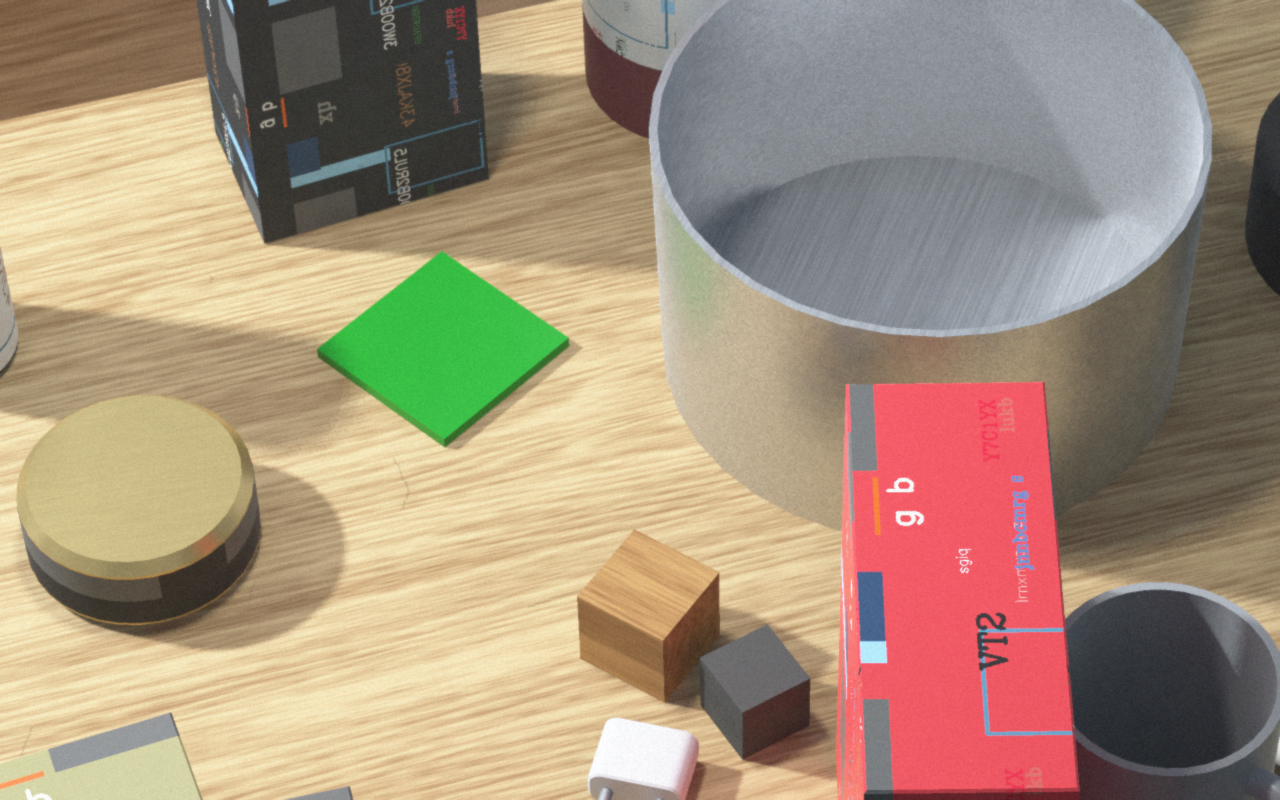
Say the depth of the box @ (952, 598).
Answer:
1.20 m.
Report the depth value at the spot at (1036, 251).
Answer:
1.55 m.
The cube @ (649, 615) — depth?
Answer:
1.40 m.
If I drew a straight line from the tile @ (443, 348) to the cube @ (649, 615), how long would it be?
Answer:
0.17 m.
